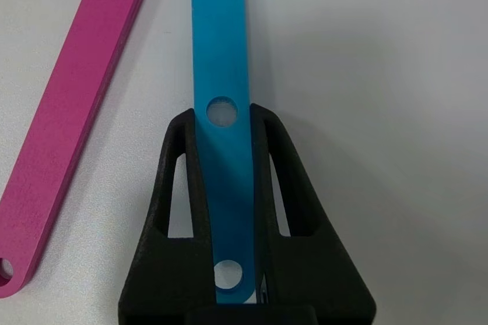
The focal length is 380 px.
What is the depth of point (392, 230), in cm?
12.8
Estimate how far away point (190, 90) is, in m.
0.136
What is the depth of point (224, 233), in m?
0.120
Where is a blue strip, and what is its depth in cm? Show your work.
Location: (220, 39)
Edges: (195, 125), (249, 123)
Span in the image = sqrt((249 - 195)^2 + (125 - 123)^2) = 54 px
True span: about 1.8 cm
Depth = focal length * true span / span in the image = 380 * 1.8 / 54 = 12.7 cm
